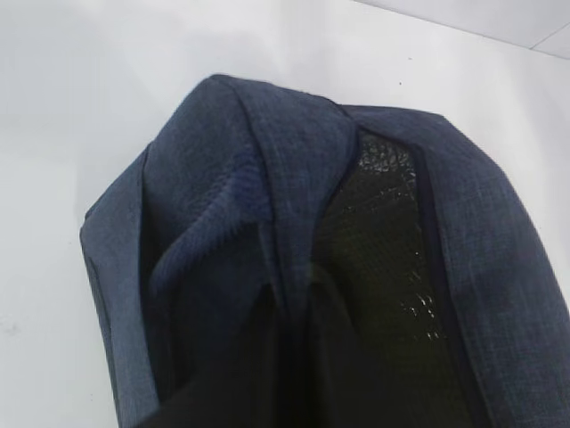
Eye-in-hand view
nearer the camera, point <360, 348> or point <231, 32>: Point <360, 348>
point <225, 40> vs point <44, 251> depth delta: 109 millimeters
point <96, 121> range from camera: 303 millimeters
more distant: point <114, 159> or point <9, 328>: Point <114, 159>
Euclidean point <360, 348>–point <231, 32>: 348 millimeters
